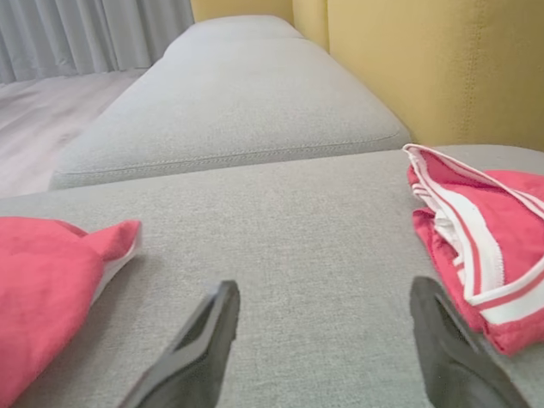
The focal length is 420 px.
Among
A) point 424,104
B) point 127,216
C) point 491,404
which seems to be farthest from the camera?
point 424,104

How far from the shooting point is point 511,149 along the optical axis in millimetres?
470

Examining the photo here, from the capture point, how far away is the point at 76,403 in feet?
0.632

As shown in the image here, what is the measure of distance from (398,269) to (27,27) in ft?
12.997

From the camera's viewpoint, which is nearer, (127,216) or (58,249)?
(58,249)

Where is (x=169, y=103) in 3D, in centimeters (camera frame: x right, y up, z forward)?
(-17.1, 16.8, 76.5)

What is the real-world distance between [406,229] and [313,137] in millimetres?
352

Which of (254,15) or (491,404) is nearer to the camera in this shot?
(491,404)

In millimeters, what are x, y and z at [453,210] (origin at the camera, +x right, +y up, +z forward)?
(110, -4, 249)

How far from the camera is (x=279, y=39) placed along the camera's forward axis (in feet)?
4.801

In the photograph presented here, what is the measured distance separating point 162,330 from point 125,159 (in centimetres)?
44.4

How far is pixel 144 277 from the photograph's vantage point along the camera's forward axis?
10.63 inches

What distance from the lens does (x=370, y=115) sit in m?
0.671

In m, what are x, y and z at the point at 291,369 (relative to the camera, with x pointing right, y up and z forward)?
(0.009, -0.079, 0.195)

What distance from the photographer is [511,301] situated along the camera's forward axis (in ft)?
0.608

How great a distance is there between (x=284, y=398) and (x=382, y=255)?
0.120 meters

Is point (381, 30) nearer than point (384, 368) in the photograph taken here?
No

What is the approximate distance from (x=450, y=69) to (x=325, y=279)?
45.5 centimetres

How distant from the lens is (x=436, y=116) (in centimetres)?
62.4

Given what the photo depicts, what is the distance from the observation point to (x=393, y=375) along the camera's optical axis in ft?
0.608

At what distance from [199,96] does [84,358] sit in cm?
62.6

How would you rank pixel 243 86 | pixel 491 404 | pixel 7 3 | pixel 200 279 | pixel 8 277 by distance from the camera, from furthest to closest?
pixel 7 3 → pixel 243 86 → pixel 200 279 → pixel 8 277 → pixel 491 404

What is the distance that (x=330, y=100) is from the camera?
2.355 ft
